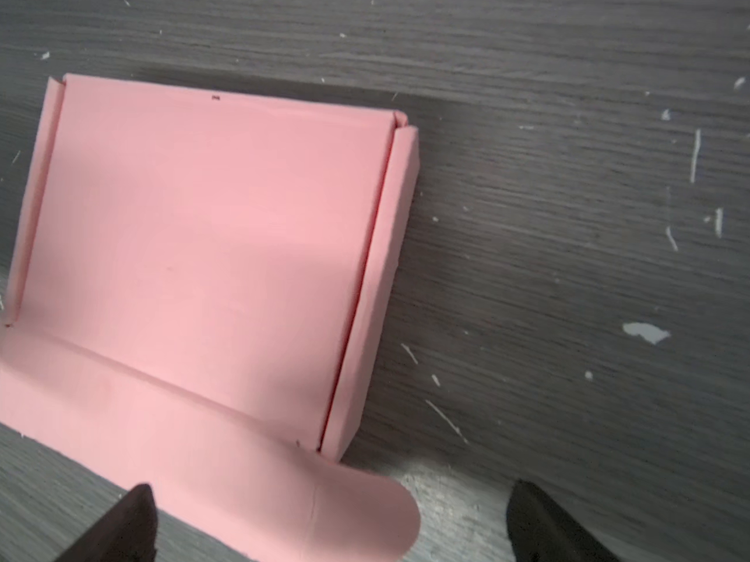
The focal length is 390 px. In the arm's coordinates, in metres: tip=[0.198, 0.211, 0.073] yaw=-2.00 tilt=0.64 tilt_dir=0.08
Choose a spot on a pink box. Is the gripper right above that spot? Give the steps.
Pink box: pixel (183, 339)
Where the gripper would land: (397, 430)
Offset right in the image ≈ -0.065 m
Offset up in the image ≈ 0.034 m
Image right, in the arm's axes = (cos(yaw), sin(yaw)) = (cos(-2.00), sin(-2.00)) = (-0.416, -0.909)
Image up, in the arm's axes = (-sin(yaw), cos(yaw)) = (0.909, -0.416)
Move = offset right * image right + offset up * image up = -0.065 * (-0.416, -0.909) + 0.034 * (0.909, -0.416) = (0.058, 0.045) m
Goal = tip + move = (0.198, 0.211) + (0.058, 0.045) = (0.256, 0.256) m
Length of the move = sqrt(0.058^2 + 0.045^2) = 0.073 m
Lined up (within 0.02 m)? 0.073 >= 0.02, so no
